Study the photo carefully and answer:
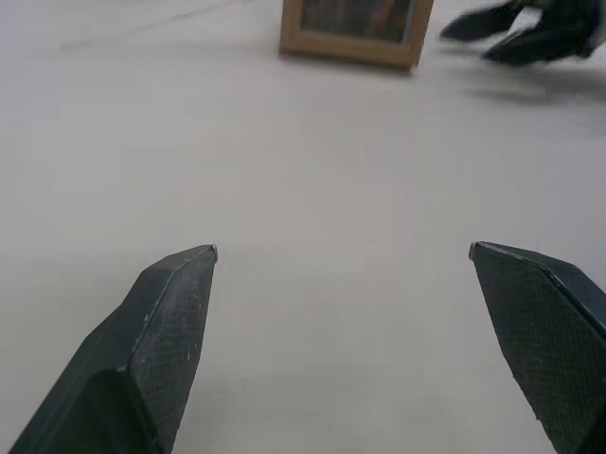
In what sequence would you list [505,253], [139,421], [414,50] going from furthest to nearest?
[414,50], [505,253], [139,421]

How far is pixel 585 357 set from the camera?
61mm

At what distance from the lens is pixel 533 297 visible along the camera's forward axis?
75mm

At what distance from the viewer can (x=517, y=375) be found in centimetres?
8.0

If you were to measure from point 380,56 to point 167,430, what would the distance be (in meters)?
0.296

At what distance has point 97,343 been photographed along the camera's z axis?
0.195 feet

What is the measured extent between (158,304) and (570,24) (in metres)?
0.366

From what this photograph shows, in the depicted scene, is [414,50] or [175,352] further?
[414,50]

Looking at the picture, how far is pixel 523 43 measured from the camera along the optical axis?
30.1 centimetres

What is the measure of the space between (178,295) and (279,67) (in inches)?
9.17

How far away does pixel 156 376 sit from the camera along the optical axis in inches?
2.48

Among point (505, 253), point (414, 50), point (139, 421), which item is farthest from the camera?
point (414, 50)

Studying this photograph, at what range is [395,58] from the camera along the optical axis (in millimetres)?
292

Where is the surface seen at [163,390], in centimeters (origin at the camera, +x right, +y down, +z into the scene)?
(-2.5, 2.8, 6.5)

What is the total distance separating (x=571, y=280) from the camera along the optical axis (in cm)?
6.9

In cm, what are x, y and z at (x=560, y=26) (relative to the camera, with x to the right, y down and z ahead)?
(20.2, -16.0, 29.0)

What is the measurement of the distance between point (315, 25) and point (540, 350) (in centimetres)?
28.8

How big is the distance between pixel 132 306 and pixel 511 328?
79 millimetres

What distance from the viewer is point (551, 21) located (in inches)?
11.57

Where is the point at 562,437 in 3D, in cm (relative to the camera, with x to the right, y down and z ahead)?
(4.7, 3.8, 6.6)

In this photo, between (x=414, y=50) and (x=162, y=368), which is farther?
(x=414, y=50)

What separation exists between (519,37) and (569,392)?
12.98 inches
